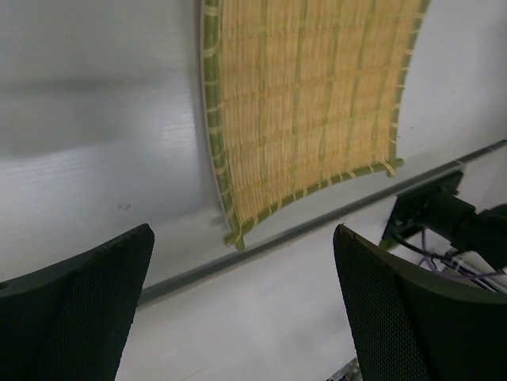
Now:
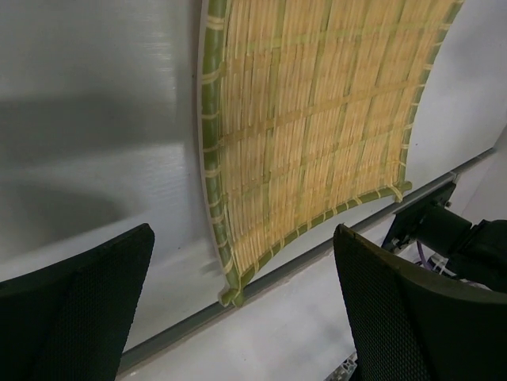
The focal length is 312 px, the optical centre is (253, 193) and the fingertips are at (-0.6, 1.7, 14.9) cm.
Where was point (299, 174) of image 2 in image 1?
[292, 142]
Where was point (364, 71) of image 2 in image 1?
[345, 54]
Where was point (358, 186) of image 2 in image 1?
[351, 160]
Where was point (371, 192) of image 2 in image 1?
[363, 166]
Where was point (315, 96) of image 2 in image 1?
[301, 74]
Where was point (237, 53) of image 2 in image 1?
[230, 35]
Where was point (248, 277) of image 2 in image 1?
[248, 227]
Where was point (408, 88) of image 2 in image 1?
[391, 71]
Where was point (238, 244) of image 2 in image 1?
[238, 196]
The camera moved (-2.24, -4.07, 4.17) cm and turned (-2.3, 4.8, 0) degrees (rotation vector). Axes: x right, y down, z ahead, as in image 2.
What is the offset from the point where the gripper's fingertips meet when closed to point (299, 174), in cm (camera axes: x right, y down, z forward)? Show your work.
Same point in image 1: (292, 142)
Lens distortion: small
Without the rotation = (292, 142) rotated by (2.3, -4.8, 0) degrees = (266, 129)
Disparity in y = 129 − 174 = -45 px
Pixels from centre = 129 − 193 = -64 px
Depth = (focal length × move down − pixels from centre × move ahead) / disparity = (312 × (-4.07) − (-64) × 4.17) / (-45) = (-1269.84 − (-266.88)) / (-45) = -1002.96 / (-45) = 22.3 cm
Right of the camera = (x − centre x) × depth / focal length = (299 − 253) × 22.3 / 312 = 3.3 cm
Down from the camera = (y − centre y) × depth / focal length = (174 − 193) × 22.3 / 312 = -1.4 cm
Offset = (right, down, depth) − fingertips = (3.3, -1.4, 22.3) − (-0.6, 1.7, 14.9) = (3.9, -3.1, 7.4) cm
Would the fingertips close on that exact spot? no
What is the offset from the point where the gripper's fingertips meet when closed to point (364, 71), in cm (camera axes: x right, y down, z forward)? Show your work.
Same point in image 1: (345, 54)
Lens distortion: small
Without the rotation = (345, 54) rotated by (2.3, -4.8, 0) degrees = (319, 42)
Disparity in x = 319 − 364 = -45 px
Pixels from centre = 319 − 253 = 66 px
Depth = (focal length × move right − pixels from centre × move ahead) / disparity = (312 × (-2.24) − 66 × 4.17) / (-45) = (-698.88 − 275.22) / (-45) = -974.1 / (-45) = 21.6 cm
Right of the camera = (x − centre x) × depth / focal length = (364 − 253) × 21.6 / 312 = 7.7 cm
Down from the camera = (y − centre y) × depth / focal length = (71 − 193) × 21.6 / 312 = -8.4 cm
Offset = (right, down, depth) − fingertips = (7.7, -8.4, 21.6) − (-0.6, 1.7, 14.9) = (8.3, -10.1, 6.7) cm
Would the fingertips close on that exact spot? no
